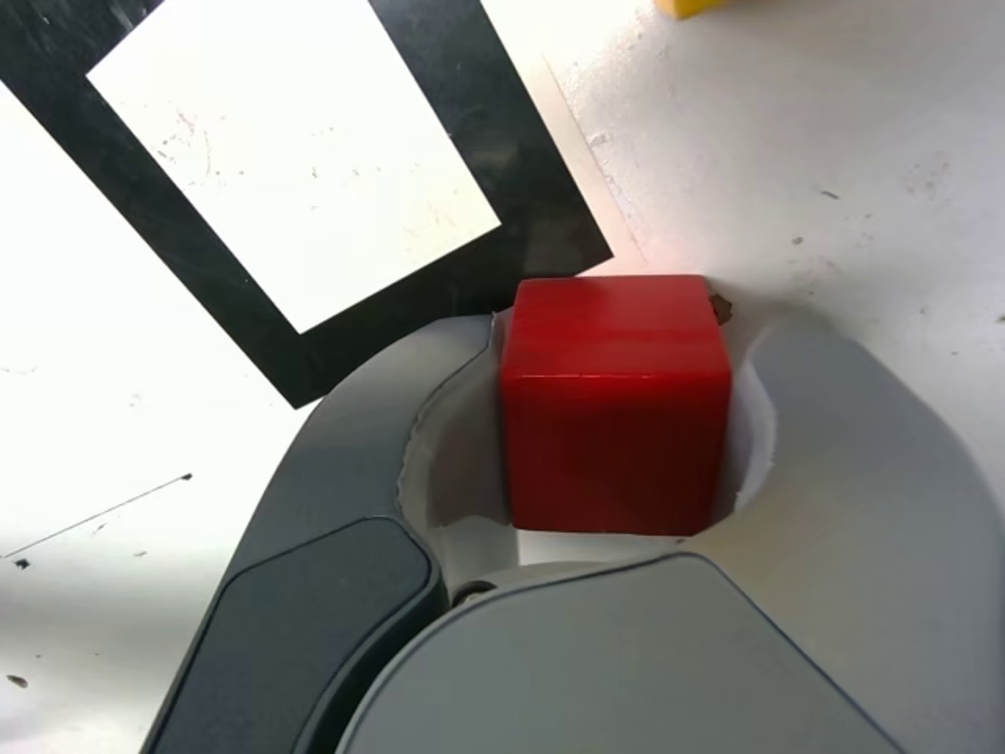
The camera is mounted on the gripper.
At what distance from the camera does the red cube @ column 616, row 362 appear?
10.5 centimetres
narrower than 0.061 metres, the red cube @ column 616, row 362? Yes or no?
Yes
